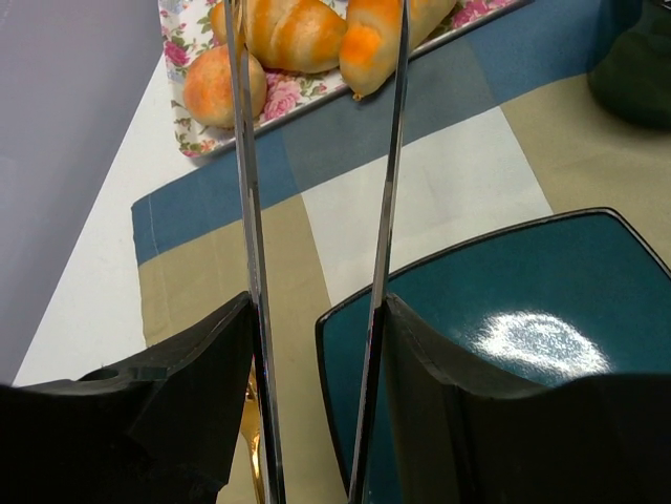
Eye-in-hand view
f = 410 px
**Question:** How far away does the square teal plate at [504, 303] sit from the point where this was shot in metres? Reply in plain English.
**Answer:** The depth at the square teal plate at [504, 303] is 0.207 m.

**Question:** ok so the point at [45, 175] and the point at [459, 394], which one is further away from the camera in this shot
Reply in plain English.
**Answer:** From the camera's viewpoint, the farther of the point at [45, 175] and the point at [459, 394] is the point at [45, 175].

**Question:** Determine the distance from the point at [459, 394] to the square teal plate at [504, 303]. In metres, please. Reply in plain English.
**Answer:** The point at [459, 394] and the square teal plate at [504, 303] sit about 0.162 m from each other.

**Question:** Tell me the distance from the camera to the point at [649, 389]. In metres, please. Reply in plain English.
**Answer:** The distance from the camera to the point at [649, 389] comes out to 0.033 m.

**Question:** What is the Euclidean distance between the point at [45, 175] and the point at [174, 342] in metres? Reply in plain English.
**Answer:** The distance of the point at [45, 175] from the point at [174, 342] is about 0.362 m.

